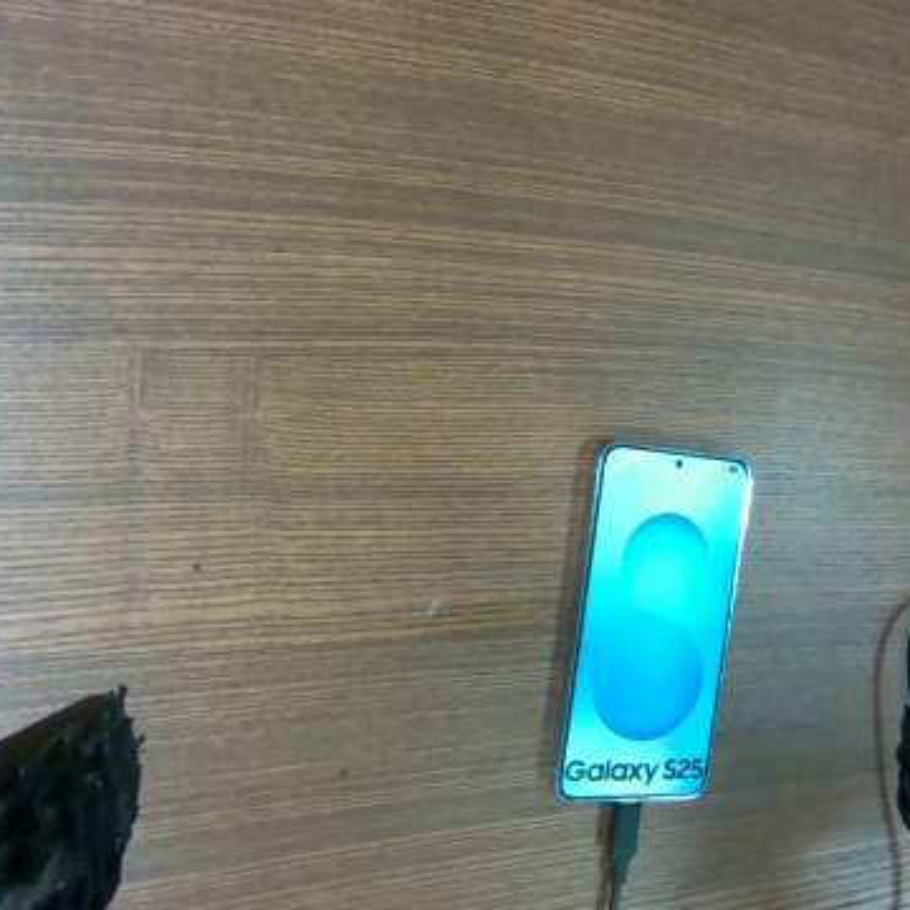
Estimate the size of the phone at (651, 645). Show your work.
True size ≈ 14.6 cm
Opposite edges: (631, 800), (678, 450)
Size in the image = √((678 - 631)² + (800 - 450)²) = 353 px
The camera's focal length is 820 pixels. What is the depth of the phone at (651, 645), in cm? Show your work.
Distance from the camera = focal length · true size / size in the image = 820 · 14.6 / 353 = 33.9 cm
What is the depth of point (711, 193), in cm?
34.3
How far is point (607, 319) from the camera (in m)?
0.33
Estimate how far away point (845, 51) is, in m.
0.36
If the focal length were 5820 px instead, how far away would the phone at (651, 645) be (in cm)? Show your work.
Distance from the camera = focal length · true size / size in the image = 5820 · 14.6 / 353 = 240.7 cm
